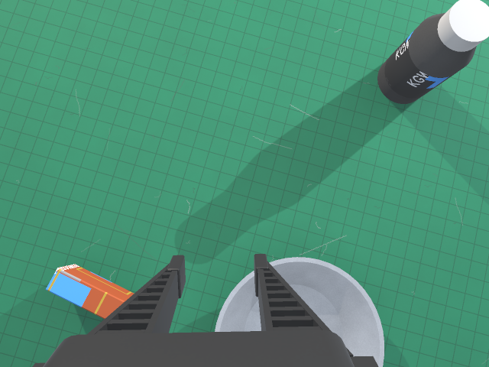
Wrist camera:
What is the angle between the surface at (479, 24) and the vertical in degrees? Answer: 90
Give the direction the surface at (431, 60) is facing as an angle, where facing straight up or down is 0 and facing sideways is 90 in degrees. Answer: 64
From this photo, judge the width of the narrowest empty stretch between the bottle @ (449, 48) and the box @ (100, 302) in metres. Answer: 0.27
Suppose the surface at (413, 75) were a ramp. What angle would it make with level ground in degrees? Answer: 90
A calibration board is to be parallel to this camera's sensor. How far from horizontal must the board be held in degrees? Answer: 8
